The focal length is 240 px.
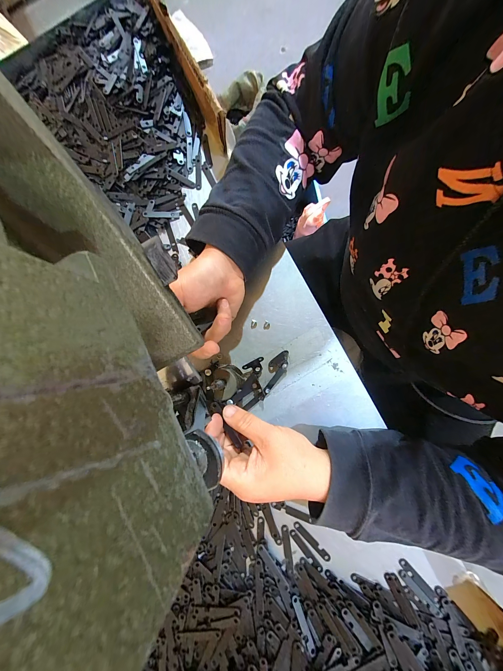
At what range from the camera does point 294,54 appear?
1502mm

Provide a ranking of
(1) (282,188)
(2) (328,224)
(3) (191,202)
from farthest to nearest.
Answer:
(2) (328,224) → (3) (191,202) → (1) (282,188)

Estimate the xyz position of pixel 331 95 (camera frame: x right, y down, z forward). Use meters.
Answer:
(0.076, -0.228, 0.230)

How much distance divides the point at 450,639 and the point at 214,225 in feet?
1.624

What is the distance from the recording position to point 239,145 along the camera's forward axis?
0.272m

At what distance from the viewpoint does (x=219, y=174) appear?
1.133 feet

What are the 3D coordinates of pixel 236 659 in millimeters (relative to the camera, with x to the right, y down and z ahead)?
(-16, 349, 260)

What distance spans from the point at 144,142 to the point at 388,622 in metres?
0.658

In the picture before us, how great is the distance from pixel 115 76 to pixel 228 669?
0.758 metres

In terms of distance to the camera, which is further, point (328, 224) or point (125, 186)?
point (328, 224)

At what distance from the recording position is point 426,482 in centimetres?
21.4

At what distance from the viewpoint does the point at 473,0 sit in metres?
0.143

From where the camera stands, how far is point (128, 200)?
0.350 m

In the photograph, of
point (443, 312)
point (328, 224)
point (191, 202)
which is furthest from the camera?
point (328, 224)

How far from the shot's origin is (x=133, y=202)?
0.349 meters

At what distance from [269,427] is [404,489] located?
12.8 centimetres

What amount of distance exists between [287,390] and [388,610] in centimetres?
24.9

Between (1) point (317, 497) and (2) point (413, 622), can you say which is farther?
(2) point (413, 622)

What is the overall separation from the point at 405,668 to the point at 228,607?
0.606 feet

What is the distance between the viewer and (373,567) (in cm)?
26.9

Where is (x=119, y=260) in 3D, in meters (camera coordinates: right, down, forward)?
(-0.060, -0.034, 0.109)

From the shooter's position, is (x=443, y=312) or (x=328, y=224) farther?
(x=328, y=224)

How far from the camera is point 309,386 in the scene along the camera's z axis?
296 mm
